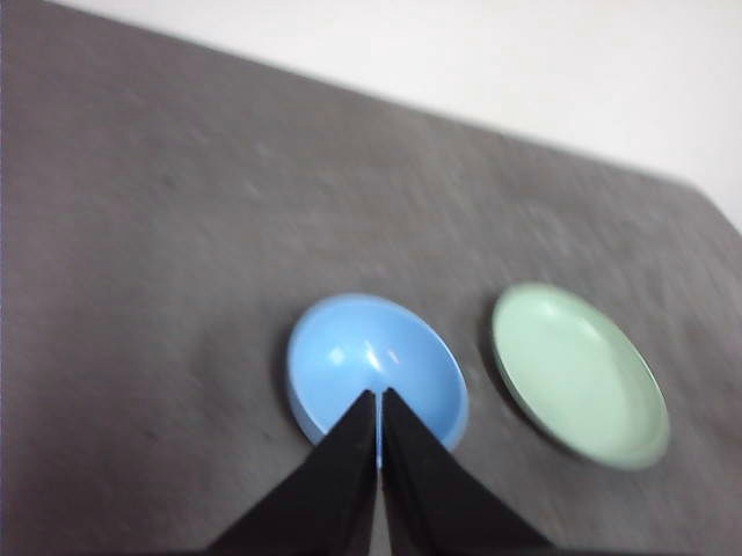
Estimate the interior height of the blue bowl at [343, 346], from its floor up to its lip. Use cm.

~4.3 cm

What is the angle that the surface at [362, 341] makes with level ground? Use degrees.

~54 deg

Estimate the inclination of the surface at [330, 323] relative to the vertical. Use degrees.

~26 deg

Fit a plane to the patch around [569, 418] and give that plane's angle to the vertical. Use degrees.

~89 deg

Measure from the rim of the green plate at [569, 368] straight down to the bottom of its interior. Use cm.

~2.2 cm

